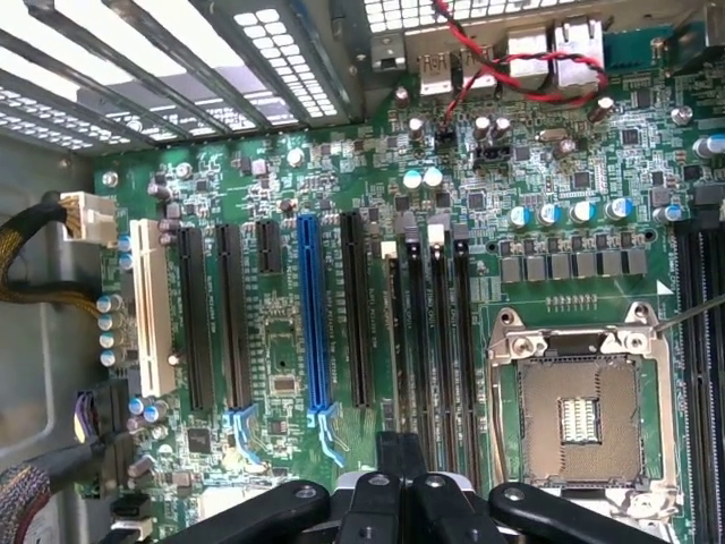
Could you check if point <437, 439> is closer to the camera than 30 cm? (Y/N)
Y

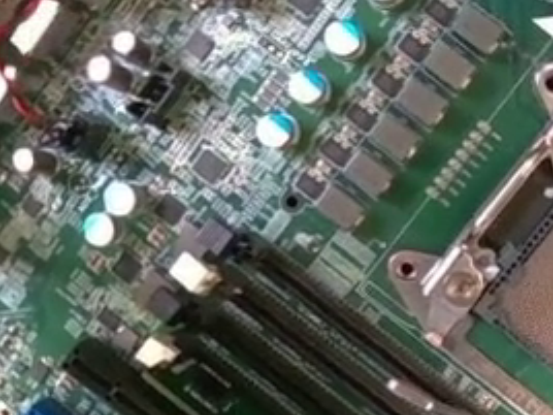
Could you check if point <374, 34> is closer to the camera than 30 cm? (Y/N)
Y

